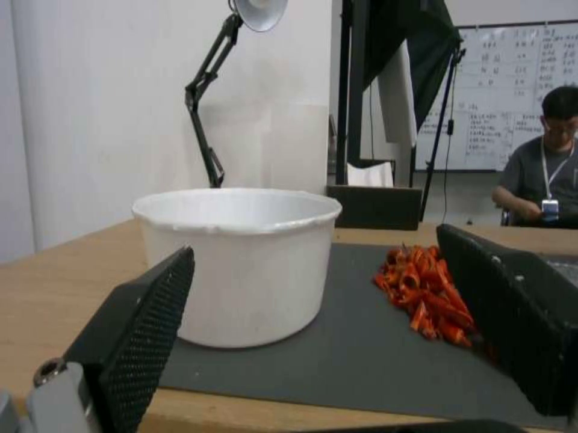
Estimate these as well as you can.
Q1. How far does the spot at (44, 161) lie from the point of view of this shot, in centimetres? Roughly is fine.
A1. 91

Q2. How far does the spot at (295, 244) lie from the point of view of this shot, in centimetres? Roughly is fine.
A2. 25

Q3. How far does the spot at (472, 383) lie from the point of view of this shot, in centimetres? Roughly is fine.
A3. 23

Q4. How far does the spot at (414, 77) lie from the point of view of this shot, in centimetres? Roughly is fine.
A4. 127

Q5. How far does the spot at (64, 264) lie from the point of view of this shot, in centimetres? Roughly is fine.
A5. 45

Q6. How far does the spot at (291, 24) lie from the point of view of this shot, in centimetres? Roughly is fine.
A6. 78

